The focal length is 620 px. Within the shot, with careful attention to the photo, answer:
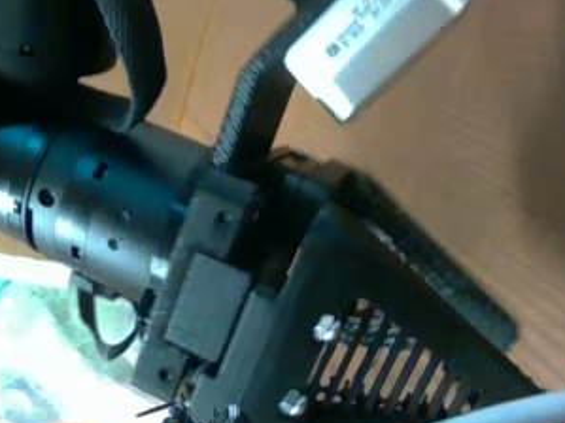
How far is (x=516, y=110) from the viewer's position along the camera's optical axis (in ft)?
0.963

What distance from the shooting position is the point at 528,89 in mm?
291

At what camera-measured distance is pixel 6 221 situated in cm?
18.1

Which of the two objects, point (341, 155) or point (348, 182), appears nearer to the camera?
point (348, 182)

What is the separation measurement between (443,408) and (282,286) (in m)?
0.050

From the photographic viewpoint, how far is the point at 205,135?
0.741 m

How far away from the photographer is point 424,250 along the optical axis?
213 mm

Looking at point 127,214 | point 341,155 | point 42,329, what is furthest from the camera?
point 42,329

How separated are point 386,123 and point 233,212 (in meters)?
0.260

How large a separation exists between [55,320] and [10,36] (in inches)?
32.87

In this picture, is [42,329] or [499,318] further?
[42,329]

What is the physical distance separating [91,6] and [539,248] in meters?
0.198

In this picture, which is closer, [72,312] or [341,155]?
[341,155]

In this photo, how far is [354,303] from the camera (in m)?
0.140

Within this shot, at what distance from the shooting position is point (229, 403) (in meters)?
0.144

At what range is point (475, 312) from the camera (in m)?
0.210

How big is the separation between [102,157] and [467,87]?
0.213 metres

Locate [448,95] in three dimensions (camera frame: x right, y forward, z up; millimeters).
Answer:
(85, 338, 60)

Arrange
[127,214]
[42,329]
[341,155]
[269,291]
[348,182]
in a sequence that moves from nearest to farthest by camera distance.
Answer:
[269,291], [127,214], [348,182], [341,155], [42,329]

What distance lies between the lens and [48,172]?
175mm

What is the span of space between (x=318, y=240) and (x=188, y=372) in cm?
5.0

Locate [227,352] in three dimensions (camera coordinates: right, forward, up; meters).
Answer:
(-0.013, 0.146, -0.034)

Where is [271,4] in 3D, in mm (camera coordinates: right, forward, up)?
(-13, 613, 201)
